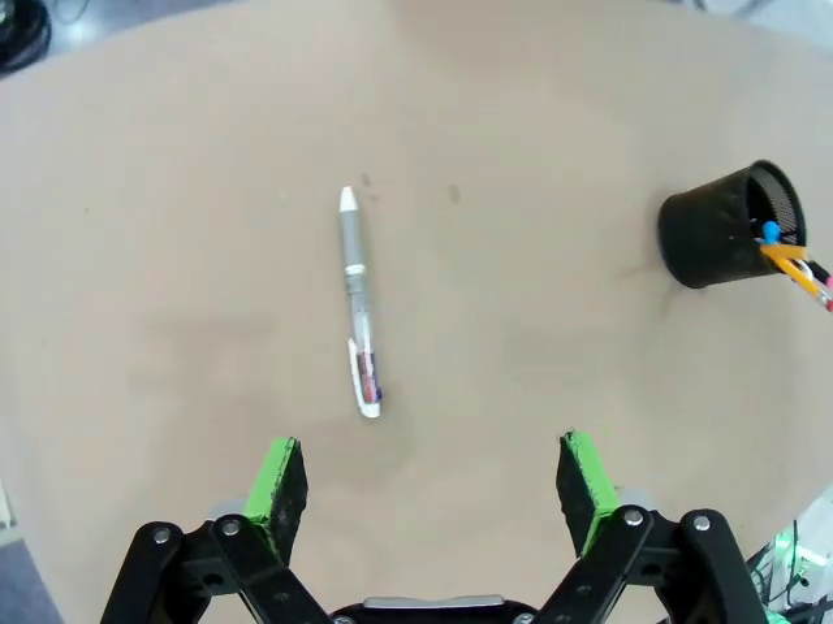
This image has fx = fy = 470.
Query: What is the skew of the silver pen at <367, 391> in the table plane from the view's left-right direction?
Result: 83°.
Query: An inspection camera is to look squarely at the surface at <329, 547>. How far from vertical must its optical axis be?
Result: 0°.
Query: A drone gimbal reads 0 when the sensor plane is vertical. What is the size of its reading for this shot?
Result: 78°.
